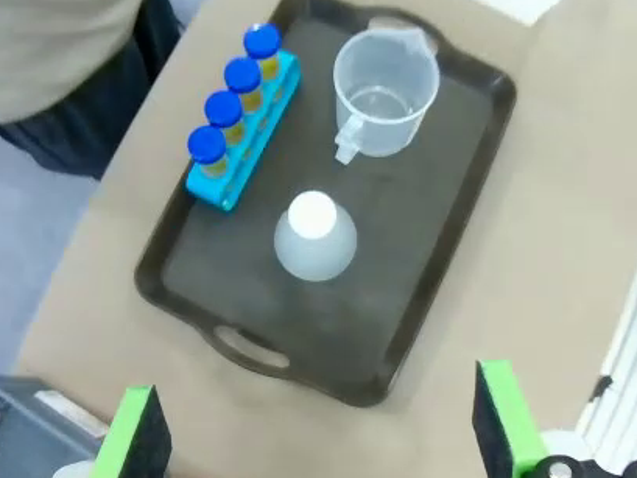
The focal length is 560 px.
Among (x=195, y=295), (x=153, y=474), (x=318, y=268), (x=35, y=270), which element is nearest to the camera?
(x=153, y=474)

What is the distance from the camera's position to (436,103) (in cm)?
61.0

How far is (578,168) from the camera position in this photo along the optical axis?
601 mm

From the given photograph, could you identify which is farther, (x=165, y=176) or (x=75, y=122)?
(x=75, y=122)

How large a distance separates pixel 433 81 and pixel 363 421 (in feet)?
1.119

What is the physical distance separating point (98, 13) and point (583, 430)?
812 millimetres

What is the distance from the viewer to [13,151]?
1.577 m

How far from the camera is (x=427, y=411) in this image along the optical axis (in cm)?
56.4

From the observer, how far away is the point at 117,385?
57.2cm

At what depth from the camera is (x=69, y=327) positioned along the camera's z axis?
0.582m

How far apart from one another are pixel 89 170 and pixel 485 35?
0.626 m

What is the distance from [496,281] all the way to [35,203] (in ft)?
4.674

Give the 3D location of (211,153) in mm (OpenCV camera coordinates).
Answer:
(-94, -76, 488)

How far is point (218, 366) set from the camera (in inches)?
22.62

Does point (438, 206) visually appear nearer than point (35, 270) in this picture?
Yes

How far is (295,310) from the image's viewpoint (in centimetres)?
57.9

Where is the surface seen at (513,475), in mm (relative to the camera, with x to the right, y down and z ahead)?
(39, 46, 99)

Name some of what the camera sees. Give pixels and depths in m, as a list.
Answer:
- small blue rack (249, 139): 0.550 m
- flask (313, 237): 0.447 m
